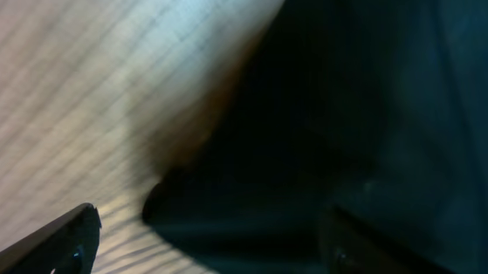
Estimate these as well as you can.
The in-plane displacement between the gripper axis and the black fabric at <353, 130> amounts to six centimetres right and two centimetres up.
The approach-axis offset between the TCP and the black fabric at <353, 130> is three centimetres.
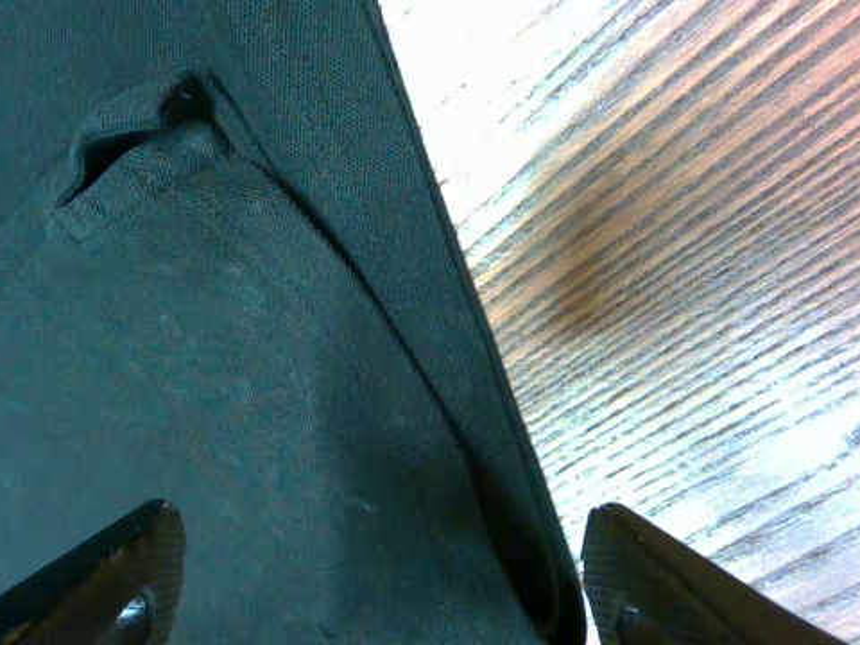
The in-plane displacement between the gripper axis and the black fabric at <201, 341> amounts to five centimetres left and zero centimetres up.
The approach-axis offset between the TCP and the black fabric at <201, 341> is seven centimetres.
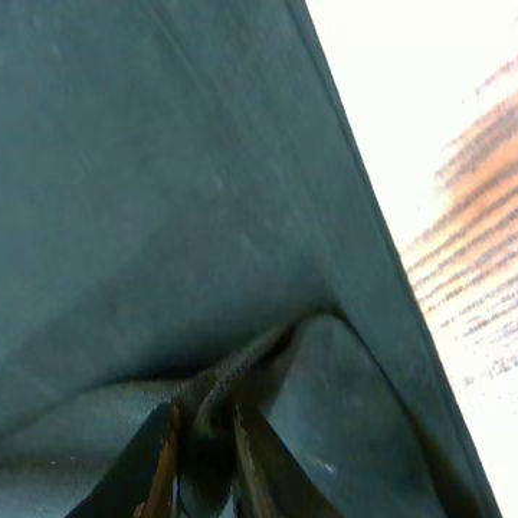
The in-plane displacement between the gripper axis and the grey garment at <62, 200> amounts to five centimetres left and two centimetres up.
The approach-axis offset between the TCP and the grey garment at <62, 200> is ten centimetres.
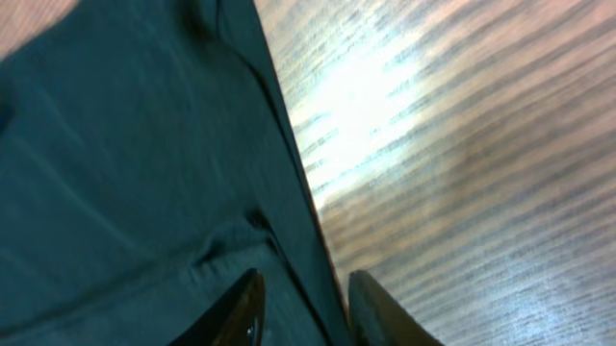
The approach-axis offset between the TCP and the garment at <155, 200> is eight centimetres.
